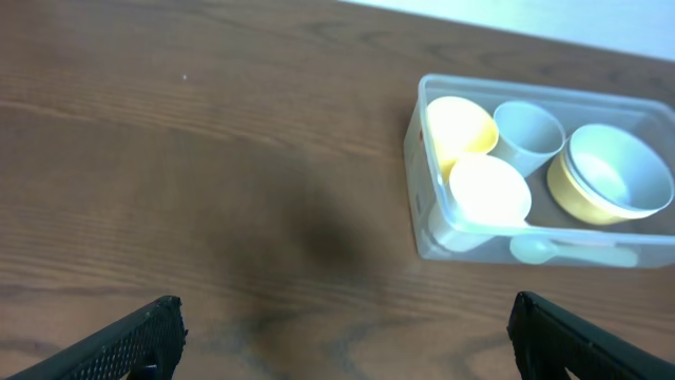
the container located at (643, 236) camera depth (centimetres):
32.0
sideways alignment to the container located at (643, 236) (centimetres; count left as positive):
-28.5
